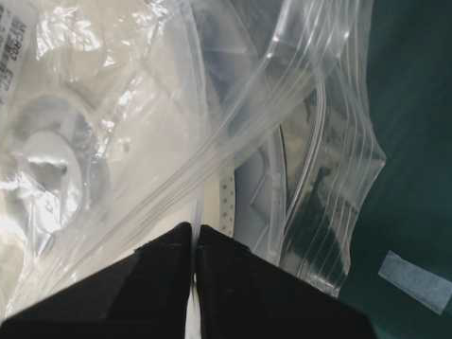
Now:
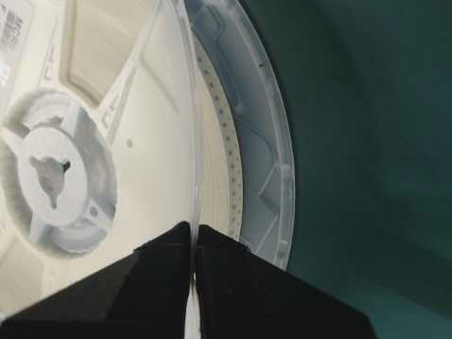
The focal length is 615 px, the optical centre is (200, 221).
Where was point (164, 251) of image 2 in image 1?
on the gripper
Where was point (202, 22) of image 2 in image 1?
out of view
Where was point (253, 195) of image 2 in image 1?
moved
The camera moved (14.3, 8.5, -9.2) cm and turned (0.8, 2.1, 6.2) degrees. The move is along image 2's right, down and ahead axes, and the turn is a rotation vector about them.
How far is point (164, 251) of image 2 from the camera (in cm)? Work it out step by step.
In image 1: it moves with the camera, so can't triangulate
Estimated depth ≈ 12.8 cm
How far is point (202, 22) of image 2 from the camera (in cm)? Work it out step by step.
In image 1: out of view, so can't triangulate
Estimated depth ≈ 17.9 cm
